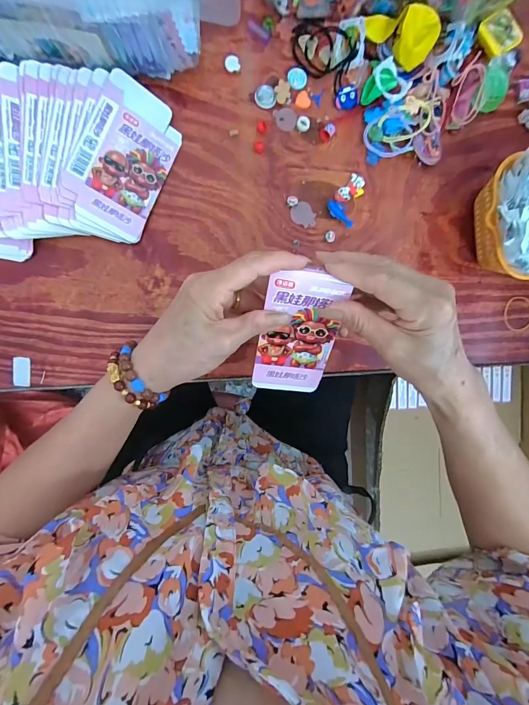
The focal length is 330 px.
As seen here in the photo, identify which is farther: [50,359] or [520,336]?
[520,336]

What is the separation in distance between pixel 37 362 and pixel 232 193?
29.1 centimetres

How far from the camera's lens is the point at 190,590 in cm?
19.8

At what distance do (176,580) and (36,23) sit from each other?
1.448ft

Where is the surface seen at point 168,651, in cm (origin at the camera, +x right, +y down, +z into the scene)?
(-4.8, 15.1, 16.9)

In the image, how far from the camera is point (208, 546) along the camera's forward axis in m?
0.23

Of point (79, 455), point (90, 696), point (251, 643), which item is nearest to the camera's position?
point (90, 696)

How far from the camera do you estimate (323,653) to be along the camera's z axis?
0.17 metres

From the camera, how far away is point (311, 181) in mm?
396

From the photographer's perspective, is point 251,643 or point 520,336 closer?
point 251,643

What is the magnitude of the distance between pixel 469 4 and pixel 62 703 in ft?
2.20

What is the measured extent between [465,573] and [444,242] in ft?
1.18

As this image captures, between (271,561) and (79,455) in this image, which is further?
(79,455)

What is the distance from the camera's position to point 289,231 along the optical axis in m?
0.40

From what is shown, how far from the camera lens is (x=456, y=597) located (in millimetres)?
273

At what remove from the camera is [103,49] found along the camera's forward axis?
1.027 ft

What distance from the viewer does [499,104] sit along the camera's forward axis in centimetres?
40.9

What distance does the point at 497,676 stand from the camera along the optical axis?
0.19 metres

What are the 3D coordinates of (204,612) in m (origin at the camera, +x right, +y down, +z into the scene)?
(-0.033, 0.144, 0.185)

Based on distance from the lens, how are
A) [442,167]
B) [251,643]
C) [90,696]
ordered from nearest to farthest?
[90,696], [251,643], [442,167]

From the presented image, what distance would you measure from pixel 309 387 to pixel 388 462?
306mm

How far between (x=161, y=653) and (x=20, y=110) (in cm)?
45.1

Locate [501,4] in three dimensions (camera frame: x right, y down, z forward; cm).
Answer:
(26.2, -38.5, 37.0)
